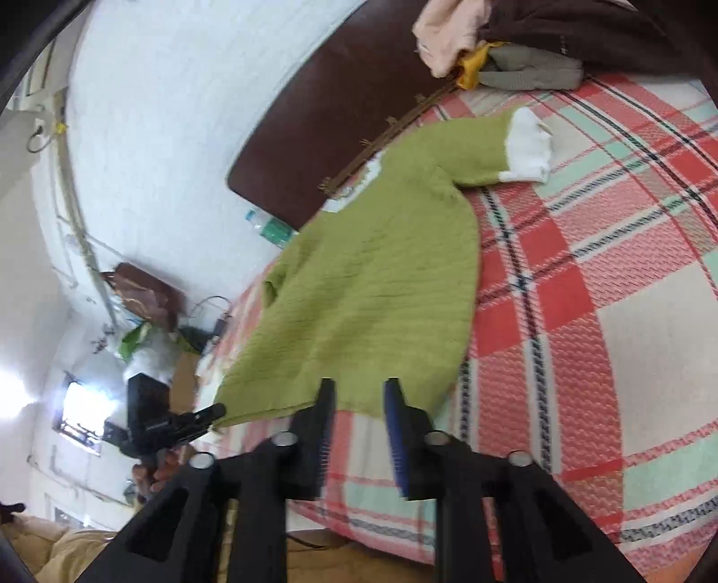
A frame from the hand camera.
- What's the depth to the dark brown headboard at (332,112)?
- About 0.44 metres.
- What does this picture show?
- A wide-angle view from a gripper camera shows a green garment with white trim spread out on a bed with a plaid cover, with another gripper visible at the left.
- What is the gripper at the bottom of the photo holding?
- Nothing, its jaws are open
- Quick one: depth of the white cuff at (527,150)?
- About 0.17 metres.
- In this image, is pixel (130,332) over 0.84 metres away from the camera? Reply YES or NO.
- YES.
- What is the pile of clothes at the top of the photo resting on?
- The pile of clothes is on the bed.
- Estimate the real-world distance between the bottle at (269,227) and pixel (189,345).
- About 0.96 metres.
